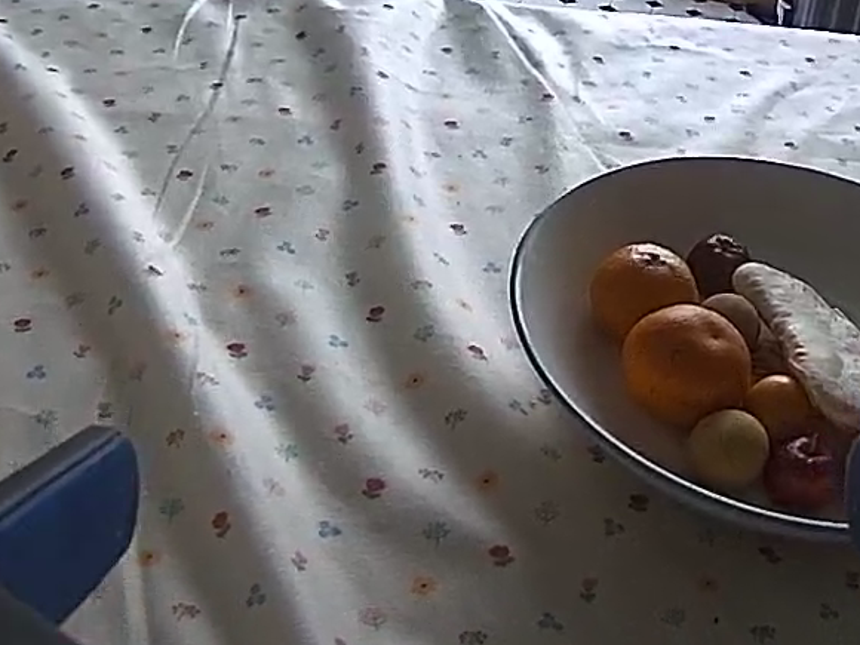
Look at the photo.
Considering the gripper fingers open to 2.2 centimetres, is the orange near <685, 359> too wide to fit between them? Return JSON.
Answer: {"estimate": true}
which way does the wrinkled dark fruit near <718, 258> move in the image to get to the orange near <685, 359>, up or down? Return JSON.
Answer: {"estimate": "down"}
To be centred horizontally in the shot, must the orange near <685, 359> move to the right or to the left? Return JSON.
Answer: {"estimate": "left"}
